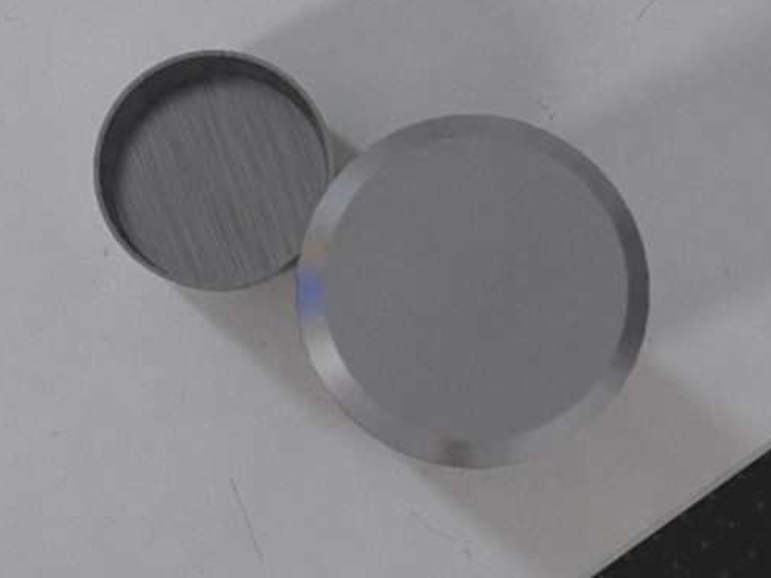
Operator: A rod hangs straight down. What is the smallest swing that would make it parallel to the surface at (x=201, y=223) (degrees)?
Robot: 90°
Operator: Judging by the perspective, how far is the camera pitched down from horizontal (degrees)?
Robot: 86°
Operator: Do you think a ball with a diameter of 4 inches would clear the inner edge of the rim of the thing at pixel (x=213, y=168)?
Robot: Nope
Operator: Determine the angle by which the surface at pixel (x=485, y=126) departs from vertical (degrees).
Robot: 45°
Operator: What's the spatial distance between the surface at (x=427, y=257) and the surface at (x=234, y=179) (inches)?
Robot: 5 inches
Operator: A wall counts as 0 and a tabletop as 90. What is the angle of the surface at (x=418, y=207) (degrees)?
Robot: 90°
